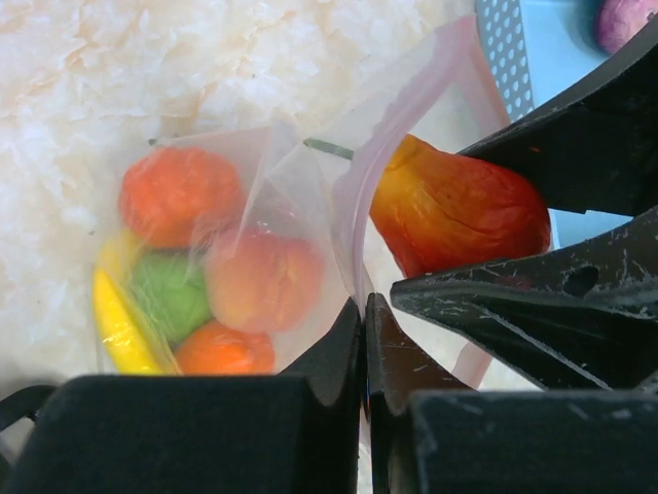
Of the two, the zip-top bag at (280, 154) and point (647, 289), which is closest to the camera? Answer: point (647, 289)
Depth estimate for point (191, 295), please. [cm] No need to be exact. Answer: 32
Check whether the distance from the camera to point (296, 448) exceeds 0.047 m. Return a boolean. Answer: False
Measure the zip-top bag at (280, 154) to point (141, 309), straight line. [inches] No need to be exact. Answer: 7
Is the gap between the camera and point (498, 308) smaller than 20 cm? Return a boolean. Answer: True
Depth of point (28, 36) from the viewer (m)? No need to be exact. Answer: 0.37
